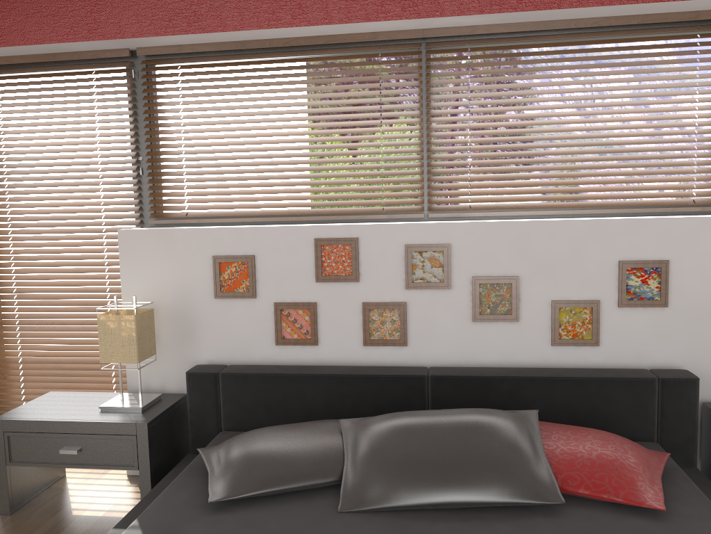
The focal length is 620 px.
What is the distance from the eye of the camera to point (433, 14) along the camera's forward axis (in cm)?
272

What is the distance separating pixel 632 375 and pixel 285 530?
59.9 inches

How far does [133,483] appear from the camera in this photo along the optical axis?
2.92 metres

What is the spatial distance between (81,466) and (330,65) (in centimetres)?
212

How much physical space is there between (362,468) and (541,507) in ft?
1.92

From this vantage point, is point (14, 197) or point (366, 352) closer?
point (366, 352)

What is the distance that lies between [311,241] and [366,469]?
112 cm

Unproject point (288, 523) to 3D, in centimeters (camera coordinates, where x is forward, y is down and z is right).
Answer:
(191, 79, -21)

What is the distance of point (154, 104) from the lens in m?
3.12

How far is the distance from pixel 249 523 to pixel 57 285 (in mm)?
1990

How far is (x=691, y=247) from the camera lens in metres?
2.58

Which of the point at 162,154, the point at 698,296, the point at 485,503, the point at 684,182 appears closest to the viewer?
the point at 485,503

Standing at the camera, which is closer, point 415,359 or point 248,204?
point 415,359

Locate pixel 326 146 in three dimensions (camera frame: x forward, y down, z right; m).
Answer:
(3.03, -0.59, -0.14)

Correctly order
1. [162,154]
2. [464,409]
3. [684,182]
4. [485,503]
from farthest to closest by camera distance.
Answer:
[162,154]
[684,182]
[464,409]
[485,503]

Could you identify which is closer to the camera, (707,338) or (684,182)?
(707,338)

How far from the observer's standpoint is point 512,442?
6.70 feet

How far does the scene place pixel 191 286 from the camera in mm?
2897

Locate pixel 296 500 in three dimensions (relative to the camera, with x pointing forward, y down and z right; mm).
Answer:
(2052, 778, -195)

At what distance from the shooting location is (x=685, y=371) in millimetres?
2529

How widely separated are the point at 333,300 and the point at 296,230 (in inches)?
14.2

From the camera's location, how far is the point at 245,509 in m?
2.00

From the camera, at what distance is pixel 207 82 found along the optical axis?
313cm
